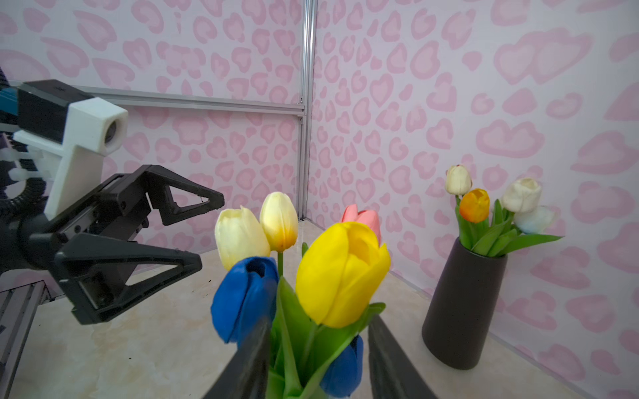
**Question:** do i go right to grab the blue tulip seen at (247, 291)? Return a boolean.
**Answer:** False

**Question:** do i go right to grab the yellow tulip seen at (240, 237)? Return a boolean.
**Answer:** False

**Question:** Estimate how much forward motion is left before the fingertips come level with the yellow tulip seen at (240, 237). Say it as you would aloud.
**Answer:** Five centimetres.

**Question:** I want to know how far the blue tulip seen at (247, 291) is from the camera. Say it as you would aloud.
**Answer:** Ten centimetres.

